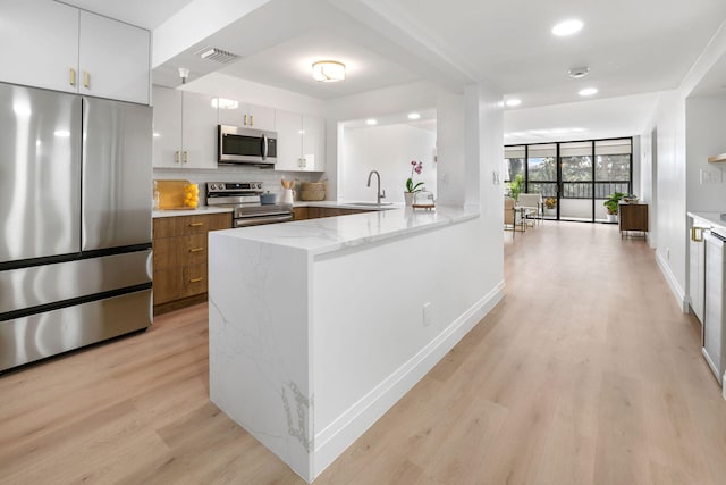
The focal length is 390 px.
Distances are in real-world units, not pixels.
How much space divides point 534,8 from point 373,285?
1.76m

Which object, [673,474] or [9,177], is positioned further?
[9,177]

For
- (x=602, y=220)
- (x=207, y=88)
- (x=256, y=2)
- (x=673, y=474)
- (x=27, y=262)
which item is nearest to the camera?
(x=673, y=474)

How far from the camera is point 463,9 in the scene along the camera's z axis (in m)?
2.15

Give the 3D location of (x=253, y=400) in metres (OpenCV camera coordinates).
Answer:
(-0.49, 0.70, 1.74)

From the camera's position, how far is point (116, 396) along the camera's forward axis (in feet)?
6.82

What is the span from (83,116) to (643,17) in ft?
11.4

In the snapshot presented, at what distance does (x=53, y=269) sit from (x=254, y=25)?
196 cm

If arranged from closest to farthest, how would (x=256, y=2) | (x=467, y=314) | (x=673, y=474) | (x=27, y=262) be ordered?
(x=673, y=474), (x=256, y=2), (x=27, y=262), (x=467, y=314)

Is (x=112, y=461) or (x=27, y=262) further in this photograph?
(x=27, y=262)

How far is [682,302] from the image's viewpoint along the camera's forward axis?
348 centimetres

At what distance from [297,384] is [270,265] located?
480 millimetres

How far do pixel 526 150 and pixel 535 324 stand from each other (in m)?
9.85

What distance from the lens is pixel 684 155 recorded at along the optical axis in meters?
3.52

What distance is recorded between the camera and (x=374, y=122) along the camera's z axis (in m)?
5.38

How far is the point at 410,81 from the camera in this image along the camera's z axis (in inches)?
175

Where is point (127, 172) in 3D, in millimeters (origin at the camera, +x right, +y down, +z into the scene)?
(-1674, -500, 2785)

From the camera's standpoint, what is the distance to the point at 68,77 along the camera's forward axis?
2.51 meters

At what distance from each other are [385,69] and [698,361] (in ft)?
11.5

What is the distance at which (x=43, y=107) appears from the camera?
238 cm

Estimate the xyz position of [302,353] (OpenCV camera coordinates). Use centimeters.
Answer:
(-23, 42, 149)

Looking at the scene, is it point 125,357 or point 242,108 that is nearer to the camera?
point 125,357

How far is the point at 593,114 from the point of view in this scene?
22.9 ft
